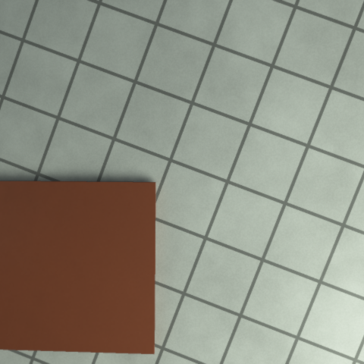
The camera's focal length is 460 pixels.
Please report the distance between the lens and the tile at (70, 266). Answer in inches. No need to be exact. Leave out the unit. 10
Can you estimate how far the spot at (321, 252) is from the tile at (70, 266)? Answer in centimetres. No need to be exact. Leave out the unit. 14
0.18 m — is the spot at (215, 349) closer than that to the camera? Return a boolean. false
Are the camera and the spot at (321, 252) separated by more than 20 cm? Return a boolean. true
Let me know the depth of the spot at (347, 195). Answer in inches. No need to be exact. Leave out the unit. 10
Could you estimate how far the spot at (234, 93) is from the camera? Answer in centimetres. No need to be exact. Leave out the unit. 26
